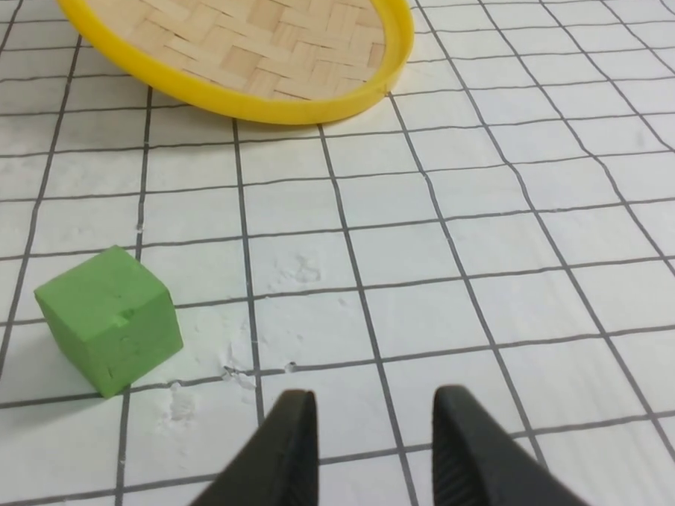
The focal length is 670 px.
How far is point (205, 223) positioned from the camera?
0.322 metres

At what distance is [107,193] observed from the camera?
1.102 feet

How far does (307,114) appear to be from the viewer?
368 millimetres

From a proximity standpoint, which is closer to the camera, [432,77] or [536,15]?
[432,77]

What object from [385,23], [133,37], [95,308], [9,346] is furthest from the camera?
[385,23]

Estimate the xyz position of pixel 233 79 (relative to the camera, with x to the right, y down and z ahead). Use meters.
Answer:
(-0.059, -0.098, 0.384)

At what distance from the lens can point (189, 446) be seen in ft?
0.772

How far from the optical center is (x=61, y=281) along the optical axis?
0.243m

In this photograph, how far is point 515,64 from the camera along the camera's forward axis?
442mm

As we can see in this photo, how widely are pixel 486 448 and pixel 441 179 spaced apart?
0.880 ft

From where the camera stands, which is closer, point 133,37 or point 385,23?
point 133,37

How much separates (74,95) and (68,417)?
0.742ft

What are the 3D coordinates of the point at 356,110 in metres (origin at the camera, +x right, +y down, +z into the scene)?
(0.011, -0.082, 0.390)

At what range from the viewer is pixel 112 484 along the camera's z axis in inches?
8.85

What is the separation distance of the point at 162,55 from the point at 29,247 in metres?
0.133

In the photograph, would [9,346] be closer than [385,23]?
Yes

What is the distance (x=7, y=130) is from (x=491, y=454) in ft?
1.177

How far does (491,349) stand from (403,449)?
0.059 meters

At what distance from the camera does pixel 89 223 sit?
320 mm

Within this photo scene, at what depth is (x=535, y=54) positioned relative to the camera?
45.3 centimetres

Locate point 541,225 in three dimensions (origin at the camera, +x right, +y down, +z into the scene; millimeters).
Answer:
(99, -13, 326)

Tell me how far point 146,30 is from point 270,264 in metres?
0.170

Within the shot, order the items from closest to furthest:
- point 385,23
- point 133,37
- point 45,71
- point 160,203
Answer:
point 160,203 < point 133,37 < point 45,71 < point 385,23
